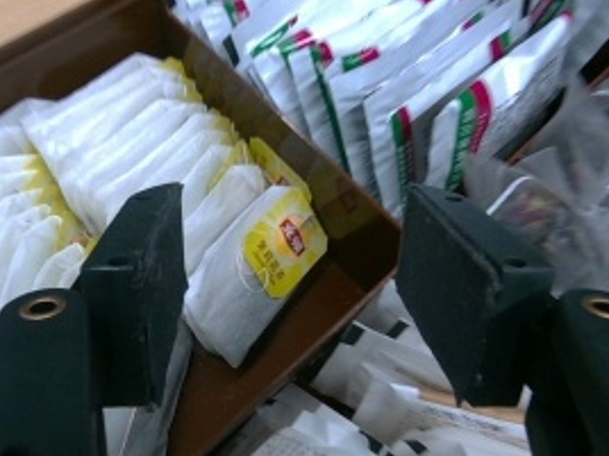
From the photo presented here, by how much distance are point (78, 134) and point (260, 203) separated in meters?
0.06

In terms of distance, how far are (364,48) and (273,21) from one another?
34mm

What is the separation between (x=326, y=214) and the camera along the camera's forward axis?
0.558 feet

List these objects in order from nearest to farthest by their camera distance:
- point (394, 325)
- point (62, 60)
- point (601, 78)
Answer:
1. point (394, 325)
2. point (62, 60)
3. point (601, 78)

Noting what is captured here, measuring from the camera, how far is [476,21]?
0.575ft

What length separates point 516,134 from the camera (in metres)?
0.18

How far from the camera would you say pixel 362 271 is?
0.17 meters

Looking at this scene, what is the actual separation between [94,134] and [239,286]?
0.226 ft

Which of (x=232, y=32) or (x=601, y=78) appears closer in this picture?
(x=232, y=32)

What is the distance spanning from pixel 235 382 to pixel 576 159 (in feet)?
0.43

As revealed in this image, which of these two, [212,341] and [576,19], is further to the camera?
[576,19]

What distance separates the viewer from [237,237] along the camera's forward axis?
0.16 m

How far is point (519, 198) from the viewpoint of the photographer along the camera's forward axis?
138 millimetres

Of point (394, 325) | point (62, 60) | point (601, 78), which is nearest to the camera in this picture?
point (394, 325)

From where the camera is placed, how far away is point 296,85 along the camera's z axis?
164mm

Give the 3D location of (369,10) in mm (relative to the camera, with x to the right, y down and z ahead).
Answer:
(22, -77, 178)

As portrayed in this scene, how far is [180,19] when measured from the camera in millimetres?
172

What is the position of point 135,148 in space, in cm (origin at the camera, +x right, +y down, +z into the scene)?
(-5.6, -2.6, 15.8)

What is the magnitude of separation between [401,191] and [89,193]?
10.6cm

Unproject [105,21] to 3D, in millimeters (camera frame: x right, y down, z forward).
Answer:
(-67, -70, 162)

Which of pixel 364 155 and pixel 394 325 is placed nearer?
pixel 394 325

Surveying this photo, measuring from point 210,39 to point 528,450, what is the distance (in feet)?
0.50

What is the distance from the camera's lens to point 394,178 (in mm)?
174
